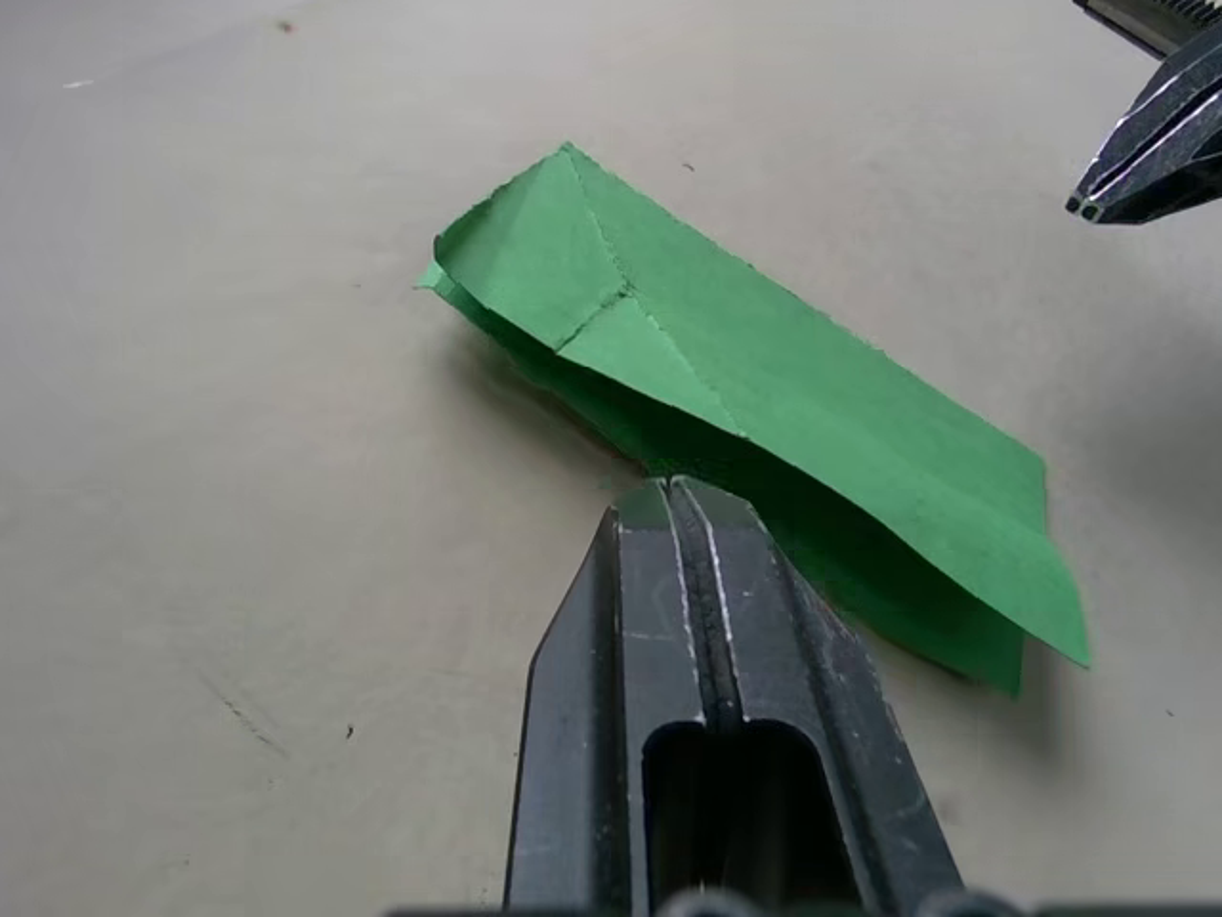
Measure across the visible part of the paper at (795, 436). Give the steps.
Physical size ≈ 14.2 cm
Edges: (463, 216), (1083, 628)
Size in the image = √((1083 - 463)² + (628 - 216)²) = 744 px
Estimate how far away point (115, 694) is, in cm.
10.9
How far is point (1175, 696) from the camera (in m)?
0.165
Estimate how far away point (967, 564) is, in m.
0.134
